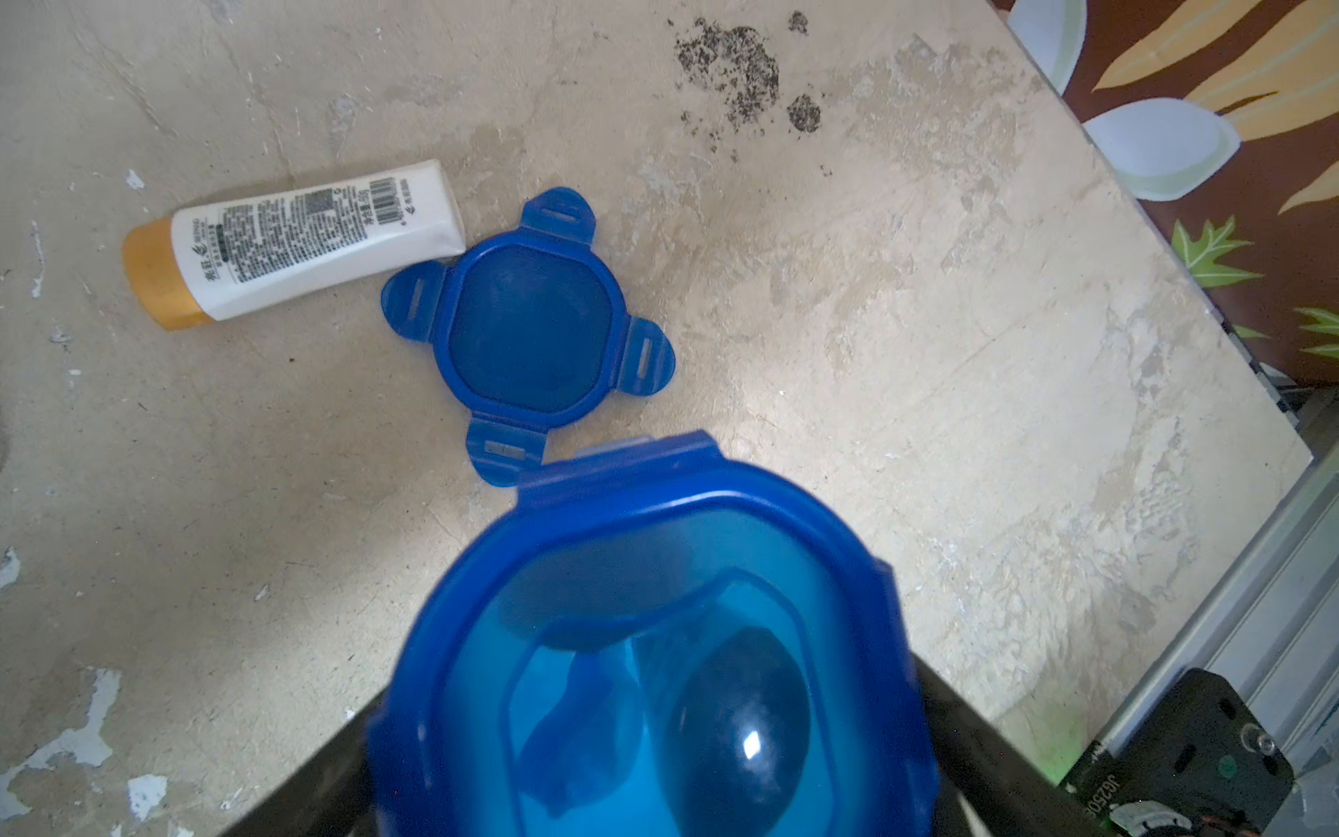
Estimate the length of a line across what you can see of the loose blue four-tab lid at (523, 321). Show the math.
Physical span ≈ 8.6 cm
Edges: (477, 244), (580, 418)
Span in pixels = sqrt((580 - 477)^2 + (418 - 244)^2) = 202 px
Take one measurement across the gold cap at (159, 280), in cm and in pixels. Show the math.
Physical span ≈ 1.8 cm
Edges: (134, 291), (181, 272)
Span in pixels = sqrt((181 - 134)^2 + (291 - 272)^2) = 51 px
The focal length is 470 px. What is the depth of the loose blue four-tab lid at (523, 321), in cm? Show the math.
Distance = focal length * physical span / span in pixels = 470 * 8.6 / 202 = 20.0 cm
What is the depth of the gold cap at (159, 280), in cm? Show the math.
Distance = focal length * physical span / span in pixels = 470 * 1.8 / 51 = 16.6 cm
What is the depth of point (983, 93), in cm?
26.5
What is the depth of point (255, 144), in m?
0.208
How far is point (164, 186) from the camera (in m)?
0.201
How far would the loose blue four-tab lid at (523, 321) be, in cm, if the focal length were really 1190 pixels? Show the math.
Distance = focal length * physical span / span in pixels = 1190 * 8.6 / 202 = 50.7 cm
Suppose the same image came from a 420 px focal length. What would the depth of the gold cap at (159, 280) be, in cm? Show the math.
Distance = focal length * physical span / span in pixels = 420 * 1.8 / 51 = 14.8 cm
